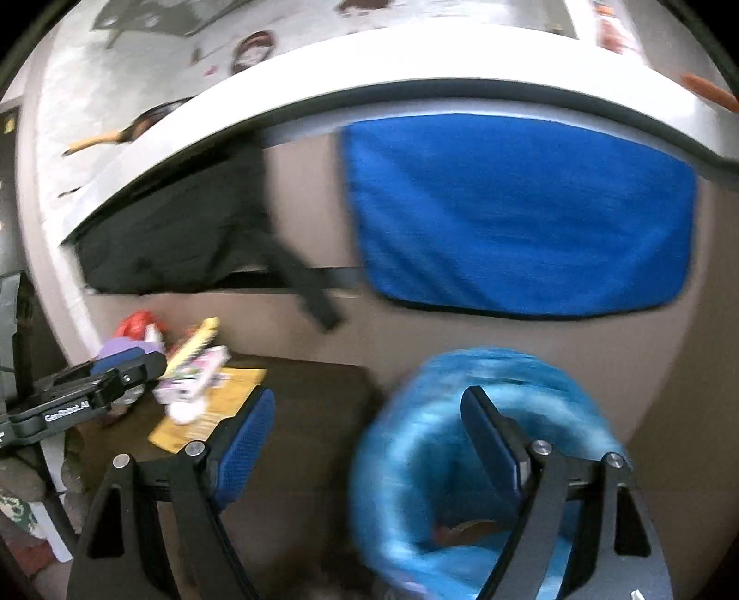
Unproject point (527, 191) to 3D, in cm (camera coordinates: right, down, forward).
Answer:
(12.0, -9.1, 17.6)

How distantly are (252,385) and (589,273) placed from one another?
1.197ft

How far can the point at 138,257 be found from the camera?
0.323m

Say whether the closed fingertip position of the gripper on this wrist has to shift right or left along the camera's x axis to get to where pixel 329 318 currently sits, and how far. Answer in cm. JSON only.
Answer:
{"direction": "left", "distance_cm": 3.5}

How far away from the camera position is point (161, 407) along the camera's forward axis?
276 mm

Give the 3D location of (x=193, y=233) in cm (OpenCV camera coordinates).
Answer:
(-21.0, -9.5, 28.8)

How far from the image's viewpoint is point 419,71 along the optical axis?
0.147 m

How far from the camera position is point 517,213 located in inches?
7.39

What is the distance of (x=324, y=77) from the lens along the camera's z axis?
0.537 ft

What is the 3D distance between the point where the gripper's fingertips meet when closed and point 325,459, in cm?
13.0

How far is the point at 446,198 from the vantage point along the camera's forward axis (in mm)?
199

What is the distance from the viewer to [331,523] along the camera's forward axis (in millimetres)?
175

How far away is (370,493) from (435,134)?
27.0 cm

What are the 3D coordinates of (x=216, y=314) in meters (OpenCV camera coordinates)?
(-0.210, 0.003, 0.357)

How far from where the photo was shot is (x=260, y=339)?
1.154ft

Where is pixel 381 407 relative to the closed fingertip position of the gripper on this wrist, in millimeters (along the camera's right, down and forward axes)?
(14, 73, 186)

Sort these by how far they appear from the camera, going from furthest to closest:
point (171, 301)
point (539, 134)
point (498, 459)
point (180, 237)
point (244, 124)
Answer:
point (171, 301), point (180, 237), point (244, 124), point (539, 134), point (498, 459)

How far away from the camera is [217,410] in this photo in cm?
27.4

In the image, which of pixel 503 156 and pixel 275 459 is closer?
pixel 503 156

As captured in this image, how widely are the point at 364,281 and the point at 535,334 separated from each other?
0.175 m

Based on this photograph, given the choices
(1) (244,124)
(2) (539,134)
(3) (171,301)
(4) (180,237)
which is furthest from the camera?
(3) (171,301)

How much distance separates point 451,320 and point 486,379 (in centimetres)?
7.0

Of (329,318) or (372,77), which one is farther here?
(329,318)

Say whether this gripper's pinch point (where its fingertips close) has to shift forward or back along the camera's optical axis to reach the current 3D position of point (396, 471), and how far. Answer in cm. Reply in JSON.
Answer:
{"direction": "forward", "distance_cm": 6.4}

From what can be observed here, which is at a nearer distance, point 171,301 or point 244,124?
point 244,124

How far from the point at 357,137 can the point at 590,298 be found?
0.801 ft

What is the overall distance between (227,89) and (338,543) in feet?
1.304
